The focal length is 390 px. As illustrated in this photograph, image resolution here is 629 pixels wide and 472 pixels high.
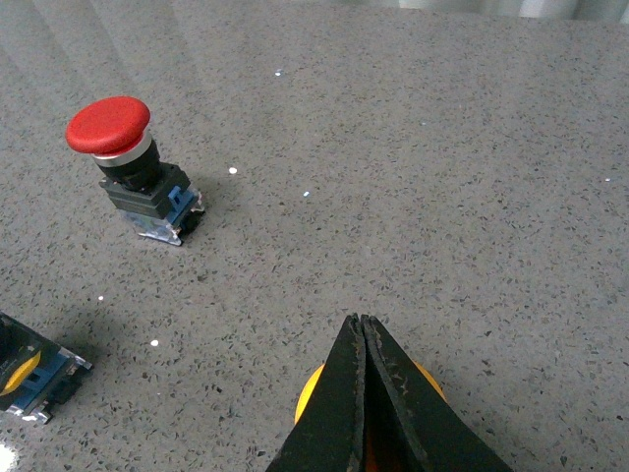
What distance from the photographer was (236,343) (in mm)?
190

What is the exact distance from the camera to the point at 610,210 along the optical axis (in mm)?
212

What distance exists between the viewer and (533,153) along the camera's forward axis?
244mm

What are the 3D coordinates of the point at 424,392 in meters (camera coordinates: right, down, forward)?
(0.020, 0.028, 0.071)

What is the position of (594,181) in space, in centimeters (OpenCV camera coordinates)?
(16.3, -3.4, 22.6)

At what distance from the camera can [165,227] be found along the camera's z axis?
0.22m

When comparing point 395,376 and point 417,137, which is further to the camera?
point 417,137

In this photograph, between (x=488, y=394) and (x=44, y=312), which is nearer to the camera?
(x=488, y=394)

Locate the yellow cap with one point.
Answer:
(307, 399)

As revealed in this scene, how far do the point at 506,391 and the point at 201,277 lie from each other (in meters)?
0.16

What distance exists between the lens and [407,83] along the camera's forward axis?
30.0 centimetres

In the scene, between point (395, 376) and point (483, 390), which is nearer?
point (395, 376)

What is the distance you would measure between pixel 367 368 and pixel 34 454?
17.3cm

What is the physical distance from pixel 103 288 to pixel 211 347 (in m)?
0.08

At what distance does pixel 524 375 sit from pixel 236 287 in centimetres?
14.2

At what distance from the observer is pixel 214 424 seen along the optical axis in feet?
0.55

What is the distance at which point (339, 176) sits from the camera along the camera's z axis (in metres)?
0.25

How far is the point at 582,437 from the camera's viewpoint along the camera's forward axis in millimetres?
152
